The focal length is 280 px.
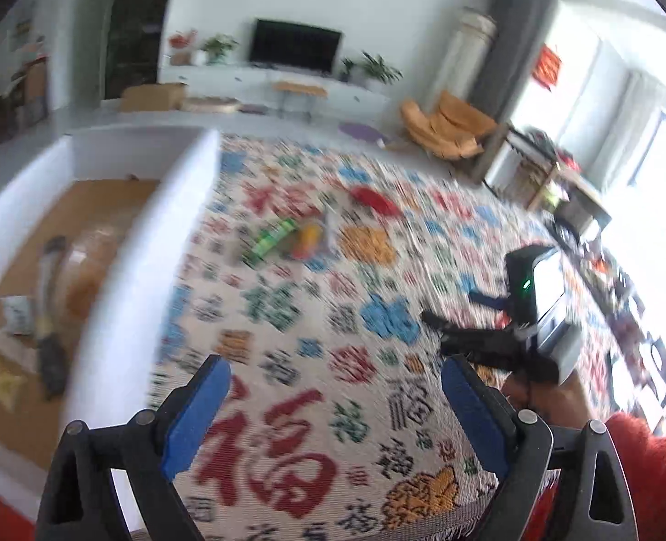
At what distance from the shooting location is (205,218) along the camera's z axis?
1.210 ft

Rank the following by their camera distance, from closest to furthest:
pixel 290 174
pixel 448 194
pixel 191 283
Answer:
pixel 191 283 → pixel 290 174 → pixel 448 194

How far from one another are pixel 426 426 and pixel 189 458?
0.818ft

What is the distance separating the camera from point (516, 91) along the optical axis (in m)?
1.78

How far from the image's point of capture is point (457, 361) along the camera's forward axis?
3.78 inches

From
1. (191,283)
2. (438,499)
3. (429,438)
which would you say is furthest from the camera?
(191,283)

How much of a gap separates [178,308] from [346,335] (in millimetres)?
184

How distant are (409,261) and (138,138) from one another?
0.47 m

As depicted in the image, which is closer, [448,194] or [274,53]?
[448,194]

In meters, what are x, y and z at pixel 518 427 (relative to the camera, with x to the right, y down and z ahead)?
(0.054, 0.045, 0.060)

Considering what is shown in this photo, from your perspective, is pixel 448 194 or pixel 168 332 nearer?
pixel 168 332

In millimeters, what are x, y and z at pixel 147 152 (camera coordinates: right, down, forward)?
(-289, -187, 347)

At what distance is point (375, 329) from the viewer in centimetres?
31.7

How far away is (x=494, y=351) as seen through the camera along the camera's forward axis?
211 millimetres

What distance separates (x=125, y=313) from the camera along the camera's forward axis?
0.16m

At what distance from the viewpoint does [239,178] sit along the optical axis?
464mm

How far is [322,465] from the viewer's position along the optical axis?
0.20m

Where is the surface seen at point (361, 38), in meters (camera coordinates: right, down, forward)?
(0.282, -2.312, 2.112)

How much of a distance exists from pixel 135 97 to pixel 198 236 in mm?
2721

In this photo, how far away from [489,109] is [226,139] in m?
2.60

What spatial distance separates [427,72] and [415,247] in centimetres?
294.1

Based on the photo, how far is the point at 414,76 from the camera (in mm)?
2393

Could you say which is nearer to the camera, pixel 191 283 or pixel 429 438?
pixel 429 438
